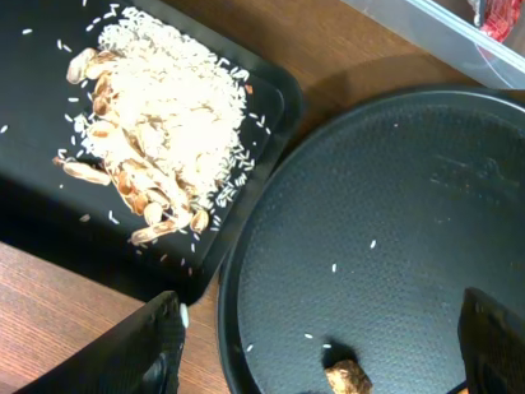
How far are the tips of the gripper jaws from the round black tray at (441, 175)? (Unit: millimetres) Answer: 277
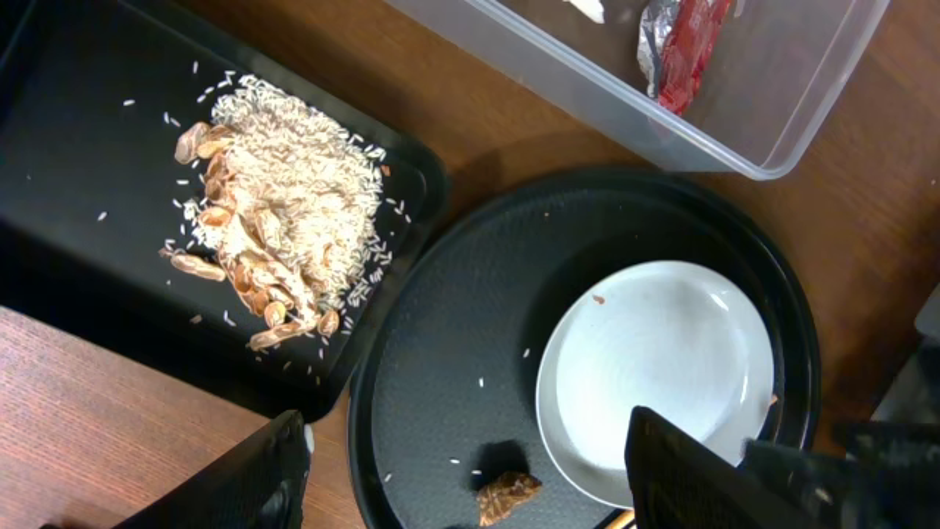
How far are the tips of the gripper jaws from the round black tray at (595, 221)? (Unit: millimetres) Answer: 273
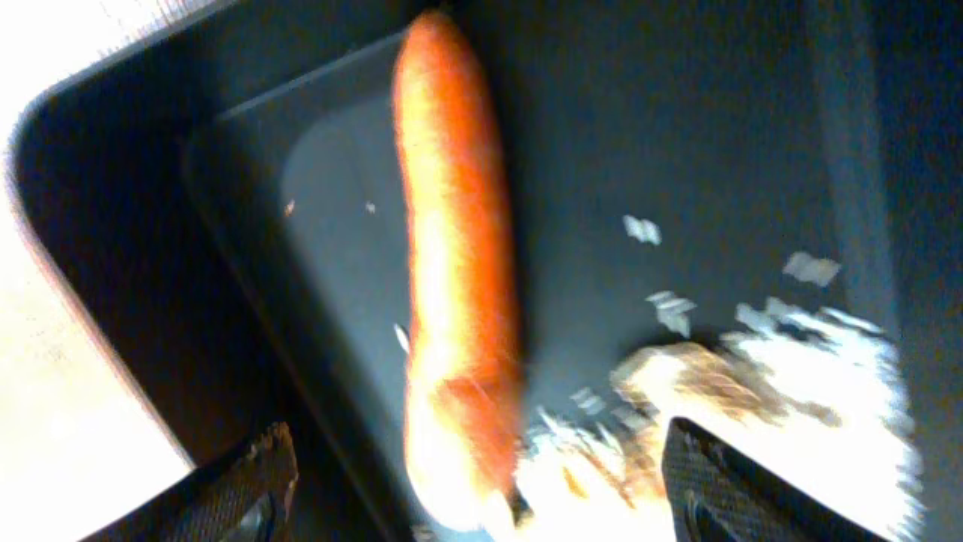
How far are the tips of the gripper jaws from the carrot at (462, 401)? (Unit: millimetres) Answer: 37
